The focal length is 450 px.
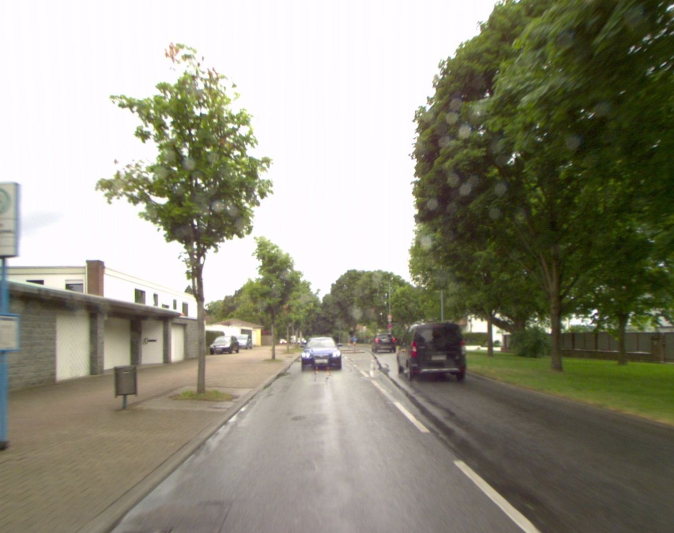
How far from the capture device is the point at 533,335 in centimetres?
2995

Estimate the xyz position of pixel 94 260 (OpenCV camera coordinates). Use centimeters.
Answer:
(-1729, -37, 3188)

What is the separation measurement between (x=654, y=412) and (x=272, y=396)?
338 inches

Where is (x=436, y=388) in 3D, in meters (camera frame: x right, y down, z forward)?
(2.74, 3.39, 12.40)

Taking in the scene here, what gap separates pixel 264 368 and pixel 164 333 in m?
5.14

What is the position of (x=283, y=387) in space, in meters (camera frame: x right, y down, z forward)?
(-1.75, 3.87, 14.02)

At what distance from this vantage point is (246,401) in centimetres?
1083

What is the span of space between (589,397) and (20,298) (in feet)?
42.9

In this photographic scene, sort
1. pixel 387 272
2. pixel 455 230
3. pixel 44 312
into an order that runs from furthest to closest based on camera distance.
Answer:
pixel 387 272
pixel 455 230
pixel 44 312

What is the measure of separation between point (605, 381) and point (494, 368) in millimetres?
4458

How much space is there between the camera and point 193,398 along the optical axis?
10.5 meters

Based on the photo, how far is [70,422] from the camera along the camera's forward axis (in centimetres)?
755

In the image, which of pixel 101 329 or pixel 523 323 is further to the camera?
pixel 523 323

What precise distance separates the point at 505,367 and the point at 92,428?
50.2 ft

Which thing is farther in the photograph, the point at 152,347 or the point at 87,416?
the point at 152,347

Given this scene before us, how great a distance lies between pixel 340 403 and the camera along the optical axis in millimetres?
10286

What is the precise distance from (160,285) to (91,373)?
101 ft

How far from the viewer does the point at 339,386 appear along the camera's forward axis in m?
13.4

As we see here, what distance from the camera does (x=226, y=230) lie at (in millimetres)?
11526

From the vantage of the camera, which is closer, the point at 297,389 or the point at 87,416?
the point at 87,416

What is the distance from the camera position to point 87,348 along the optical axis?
46.4ft

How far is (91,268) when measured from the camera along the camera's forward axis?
31783mm

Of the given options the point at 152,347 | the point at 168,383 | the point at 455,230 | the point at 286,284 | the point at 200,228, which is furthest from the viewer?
the point at 286,284
